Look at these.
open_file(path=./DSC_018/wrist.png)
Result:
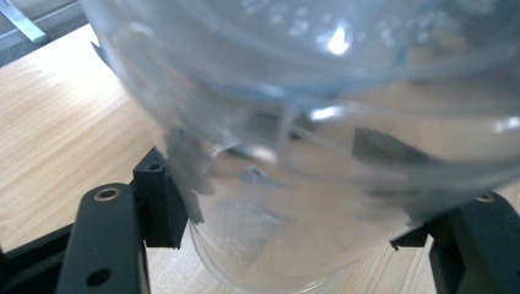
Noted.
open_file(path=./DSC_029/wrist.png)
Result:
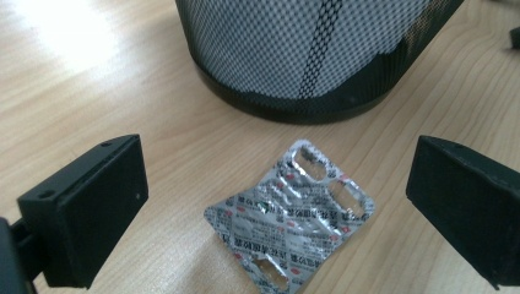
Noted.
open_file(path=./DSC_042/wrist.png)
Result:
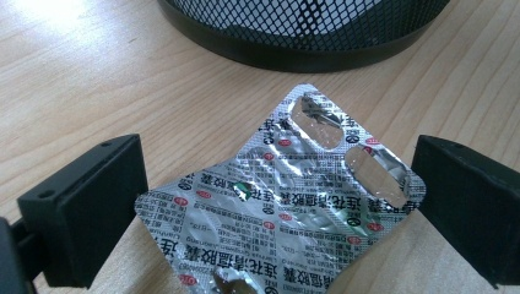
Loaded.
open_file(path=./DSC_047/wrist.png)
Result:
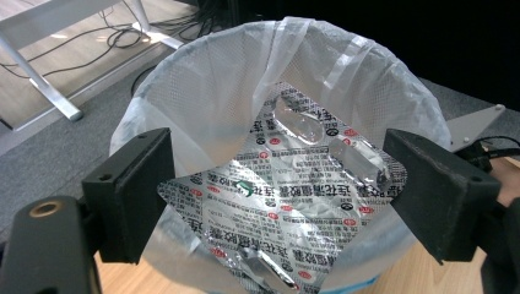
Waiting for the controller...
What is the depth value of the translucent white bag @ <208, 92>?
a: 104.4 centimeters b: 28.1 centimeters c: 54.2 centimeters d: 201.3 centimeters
b
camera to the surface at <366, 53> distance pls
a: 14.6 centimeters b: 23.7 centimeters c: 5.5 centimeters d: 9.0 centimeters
b
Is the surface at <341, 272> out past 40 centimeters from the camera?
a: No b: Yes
a
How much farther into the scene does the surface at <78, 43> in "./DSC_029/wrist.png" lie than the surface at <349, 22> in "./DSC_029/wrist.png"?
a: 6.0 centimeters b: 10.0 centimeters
b
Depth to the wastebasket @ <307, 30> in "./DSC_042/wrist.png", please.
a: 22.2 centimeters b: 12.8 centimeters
b
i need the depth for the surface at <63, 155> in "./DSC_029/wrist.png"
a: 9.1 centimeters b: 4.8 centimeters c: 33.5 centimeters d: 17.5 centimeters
d
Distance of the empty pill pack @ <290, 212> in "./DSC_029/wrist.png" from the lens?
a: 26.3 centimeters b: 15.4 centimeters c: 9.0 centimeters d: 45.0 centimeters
b
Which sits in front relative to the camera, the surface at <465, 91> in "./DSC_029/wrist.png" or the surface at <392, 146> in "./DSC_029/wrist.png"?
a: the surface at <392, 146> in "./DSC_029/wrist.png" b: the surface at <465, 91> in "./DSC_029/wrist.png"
a
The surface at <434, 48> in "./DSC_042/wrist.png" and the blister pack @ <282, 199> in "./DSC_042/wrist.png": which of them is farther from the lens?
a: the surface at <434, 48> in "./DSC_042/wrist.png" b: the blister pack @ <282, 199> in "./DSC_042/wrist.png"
a
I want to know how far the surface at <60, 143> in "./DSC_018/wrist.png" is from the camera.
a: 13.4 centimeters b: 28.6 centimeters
b
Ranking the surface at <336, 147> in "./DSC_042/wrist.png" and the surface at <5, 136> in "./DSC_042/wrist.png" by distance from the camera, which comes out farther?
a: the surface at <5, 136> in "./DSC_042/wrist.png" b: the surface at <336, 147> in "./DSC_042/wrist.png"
a
